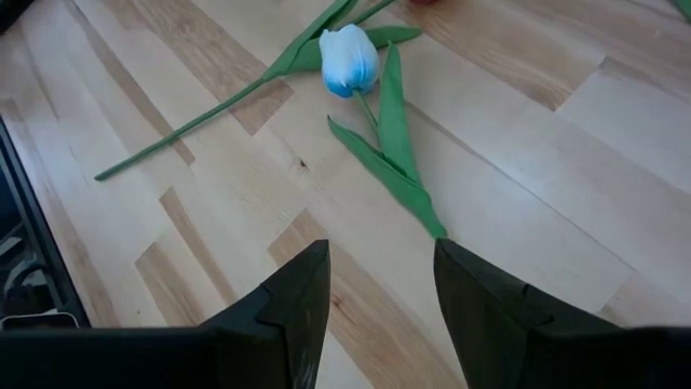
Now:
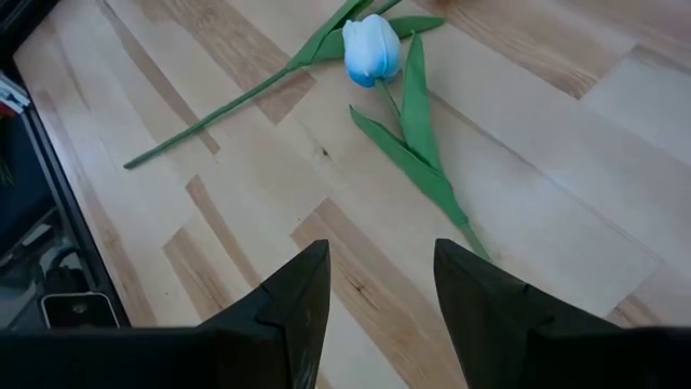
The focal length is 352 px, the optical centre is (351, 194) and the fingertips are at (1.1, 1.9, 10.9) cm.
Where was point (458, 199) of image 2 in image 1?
[437, 211]
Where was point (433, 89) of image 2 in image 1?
[410, 99]
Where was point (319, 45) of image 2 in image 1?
[295, 55]
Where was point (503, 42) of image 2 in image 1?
[479, 54]
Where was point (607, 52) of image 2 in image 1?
[580, 64]
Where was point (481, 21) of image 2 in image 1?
[456, 32]
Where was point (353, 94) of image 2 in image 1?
[331, 104]
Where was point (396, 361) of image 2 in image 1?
[375, 377]
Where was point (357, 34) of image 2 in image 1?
[334, 43]
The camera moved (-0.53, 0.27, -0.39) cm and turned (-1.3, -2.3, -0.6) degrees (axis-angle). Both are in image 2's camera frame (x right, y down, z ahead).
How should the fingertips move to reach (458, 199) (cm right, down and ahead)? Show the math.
Match in image 1: (437, 211)
Lens distortion: small
Corrected for the turn = (437, 211) rotated by (1.3, 2.3, 0.6) degrees = (452, 204)
Disparity in x = 452 - 458 = -6 px, too small to triangulate
Estimated depth ≈ 20.3 cm
Right of the camera = (x - centre x) · depth / focal length = (458 - 351) · 20.3 / 352 = 6.2 cm
Down from the camera = (y - centre y) · depth / focal length = (199 - 194) · 20.3 / 352 = 0.3 cm
From the fingertips = (right, down, depth) - fingertips = (6.2, 0.3, 20.3) - (1.1, 1.9, 10.9) = (5.1, -1.6, 9.4) cm
Between the fingers? no
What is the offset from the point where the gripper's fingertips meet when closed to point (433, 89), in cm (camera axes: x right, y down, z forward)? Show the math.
Match in image 1: (410, 99)
Lens distortion: small
Corrected for the turn = (410, 99) rotated by (1.3, 2.3, 0.6) degrees = (426, 90)
Disparity in x = 426 - 433 = -7 px, too small to triangulate
Estimated depth ≈ 22.7 cm
Right of the camera = (x - centre x) · depth / focal length = (433 - 351) · 22.7 / 352 = 5.3 cm
Down from the camera = (y - centre y) · depth / focal length = (89 - 194) · 22.7 / 352 = -6.8 cm
From the fingertips = (right, down, depth) - fingertips = (5.3, -6.8, 22.7) - (1.1, 1.9, 10.9) = (4.2, -8.7, 11.8) cm
Between the fingers? no
